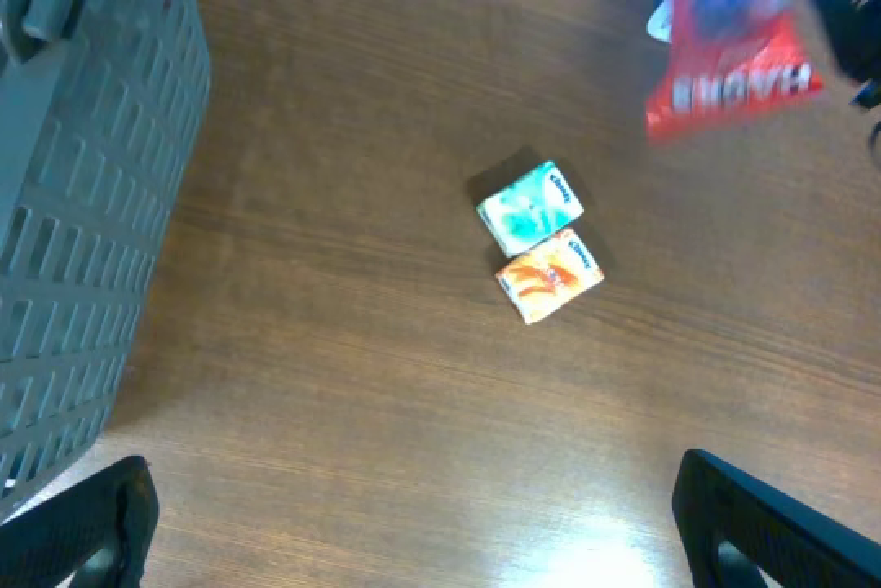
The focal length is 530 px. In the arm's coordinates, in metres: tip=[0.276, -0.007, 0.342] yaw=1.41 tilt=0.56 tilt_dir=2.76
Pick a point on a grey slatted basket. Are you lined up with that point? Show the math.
Grey slatted basket: pixel (5, 383)
Going straight down, the gripper lands at: (360, 371)
Error right in the picture ≈ -0.164 m
Error up in the picture ≈ 0.005 m, after correcting for the viewing angle (in raw pixels, the point is below the landing spot)
Picture right, in the arm's axes = (cos(yaw), sin(yaw)) = (cos(1.41), sin(1.41)) = (0.160, 0.987)
Picture up, in the arm's axes = (-sin(yaw), cos(yaw)) = (-0.987, 0.160)
Move = error right * picture right + error up * picture up = -0.164 * (0.160, 0.987) + 0.005 * (-0.987, 0.160) = (-0.031, -0.161) m
Target = tip + move = (0.276, -0.007) + (-0.031, -0.161) = (0.245, -0.168) m
Distance to move = sqrt((-0.031)^2 + (-0.161)^2) = 0.164 m
Lined up (within 0.02 m)? 0.164 >= 0.02, so no
